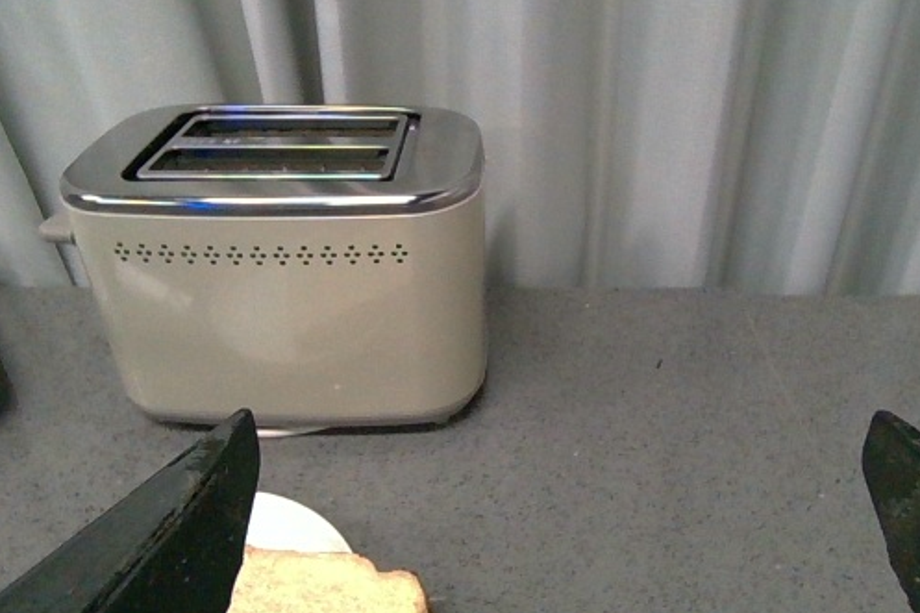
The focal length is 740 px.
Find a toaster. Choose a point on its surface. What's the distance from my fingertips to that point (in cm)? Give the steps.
Where the fingertips would meet: at (544, 430), depth ≈ 10.0 cm
Toaster: at (285, 256), depth ≈ 42.3 cm
Ahead = object depth - fingertip depth = 42.3 - 10.0 = 32.3 cm
Right of the fingertips ≈ -12.3 cm
Down from the fingertips ≈ -2.7 cm
Straight-line distance = sqrt(ahead^2 + right^2 + down^2) = sqrt(32.3^2 + (-12.3)^2 + (-2.7)^2) = 34.7 cm
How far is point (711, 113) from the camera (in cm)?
57.8
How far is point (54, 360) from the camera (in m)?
0.577
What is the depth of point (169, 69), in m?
0.567
